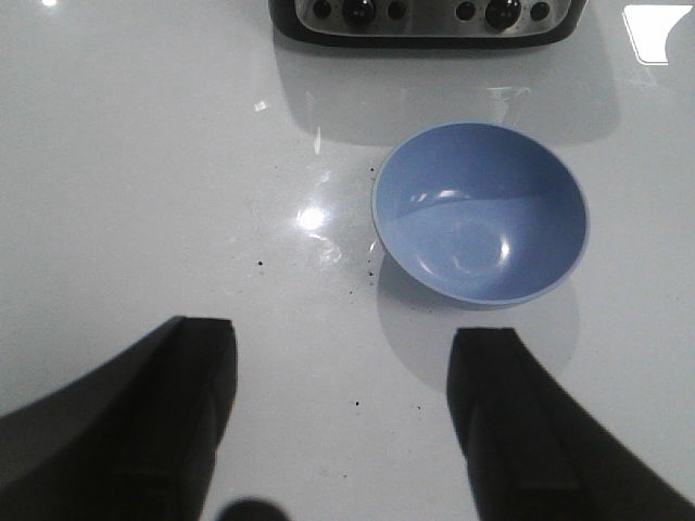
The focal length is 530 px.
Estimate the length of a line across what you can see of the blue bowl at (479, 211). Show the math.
Physical size: about 13.4 cm
Opposite edges: (384, 165), (577, 261)
Size in pixels = sqrt((577 - 384)^2 + (261 - 165)^2) = 216 px
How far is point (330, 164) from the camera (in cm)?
41.9
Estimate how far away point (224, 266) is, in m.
0.374
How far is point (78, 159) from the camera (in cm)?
41.9
